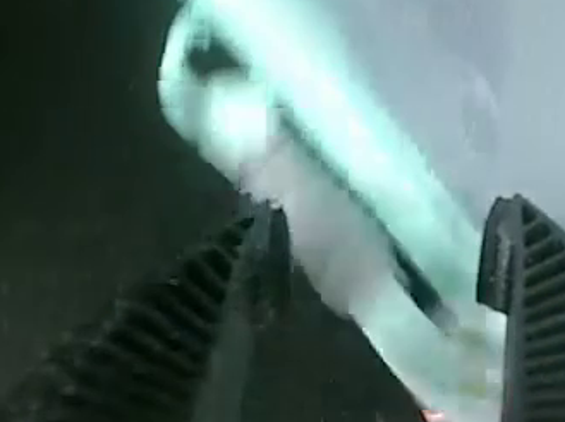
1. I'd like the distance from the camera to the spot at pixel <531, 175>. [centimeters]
It's roughly 15.8 centimeters from the lens.
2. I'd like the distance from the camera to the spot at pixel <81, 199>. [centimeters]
It's roughly 17.1 centimeters from the lens.
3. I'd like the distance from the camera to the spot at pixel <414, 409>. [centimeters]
It's roughly 19.5 centimeters from the lens.
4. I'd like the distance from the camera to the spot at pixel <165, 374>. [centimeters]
It's roughly 9.6 centimeters from the lens.
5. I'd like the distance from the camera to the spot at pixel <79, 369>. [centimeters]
It's roughly 9.4 centimeters from the lens.
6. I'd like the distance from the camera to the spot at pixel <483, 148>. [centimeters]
It's roughly 15.6 centimeters from the lens.
